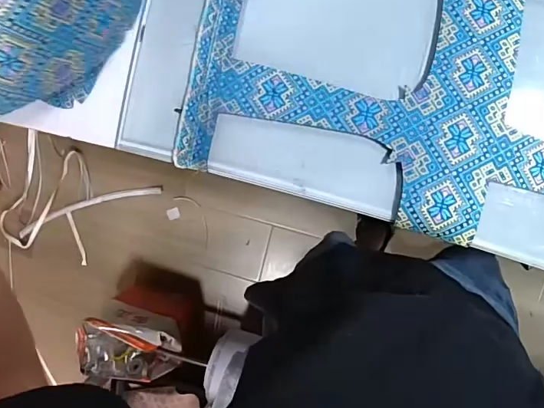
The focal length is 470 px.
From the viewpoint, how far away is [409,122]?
483 mm

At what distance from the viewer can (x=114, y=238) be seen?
61.72 inches

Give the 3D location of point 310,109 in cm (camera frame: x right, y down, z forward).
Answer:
(4.2, -10.2, 50.2)

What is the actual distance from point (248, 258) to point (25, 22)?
1.23m

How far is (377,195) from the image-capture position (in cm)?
51.1

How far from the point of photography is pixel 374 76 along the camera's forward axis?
1.605 feet

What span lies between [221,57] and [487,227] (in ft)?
1.15

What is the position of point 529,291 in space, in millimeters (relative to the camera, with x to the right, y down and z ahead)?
(798, 254, 1278)

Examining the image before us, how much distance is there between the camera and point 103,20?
1.280 ft

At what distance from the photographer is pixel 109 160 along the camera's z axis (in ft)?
5.07

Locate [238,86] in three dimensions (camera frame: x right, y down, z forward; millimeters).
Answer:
(-35, -130, 512)

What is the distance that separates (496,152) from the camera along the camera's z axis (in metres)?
0.47

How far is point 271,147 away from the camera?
20.72 inches

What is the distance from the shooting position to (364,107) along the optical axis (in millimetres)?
491
